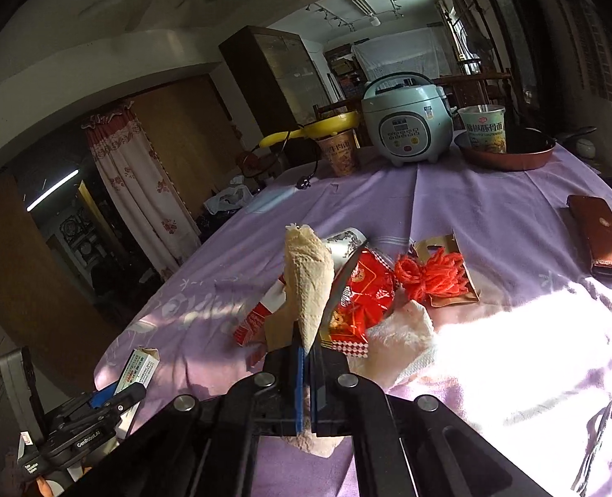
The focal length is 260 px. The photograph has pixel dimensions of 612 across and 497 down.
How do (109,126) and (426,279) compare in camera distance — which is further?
(109,126)

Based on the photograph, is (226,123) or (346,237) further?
(226,123)

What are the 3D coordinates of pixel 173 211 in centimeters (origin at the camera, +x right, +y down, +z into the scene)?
(-104.7, -30.6, 182.6)

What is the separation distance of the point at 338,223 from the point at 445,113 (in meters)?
0.360

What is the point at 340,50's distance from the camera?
399.9cm

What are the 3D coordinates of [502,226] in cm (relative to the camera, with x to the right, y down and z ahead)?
(25.5, -3.3, 26.1)

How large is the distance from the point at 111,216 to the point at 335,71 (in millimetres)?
4865

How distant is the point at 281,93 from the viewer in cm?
212.4

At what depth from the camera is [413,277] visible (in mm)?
209

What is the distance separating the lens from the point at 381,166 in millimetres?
607

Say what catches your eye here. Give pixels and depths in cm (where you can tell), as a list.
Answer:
- white tissue [405,335]: 16.1 cm
- red frying pan [509,154]: 33.3 cm
- brown wallet [600,236]
- crumpled beige paper towel [309,281]
- red snack wrapper [359,298]

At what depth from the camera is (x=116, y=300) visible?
3.078 m

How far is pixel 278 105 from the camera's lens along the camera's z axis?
2.206 metres

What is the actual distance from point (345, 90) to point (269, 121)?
3.155 meters

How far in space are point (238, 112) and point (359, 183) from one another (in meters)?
2.381

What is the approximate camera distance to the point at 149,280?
2.745 meters

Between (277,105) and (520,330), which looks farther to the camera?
(277,105)

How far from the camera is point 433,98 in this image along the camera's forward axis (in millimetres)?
434
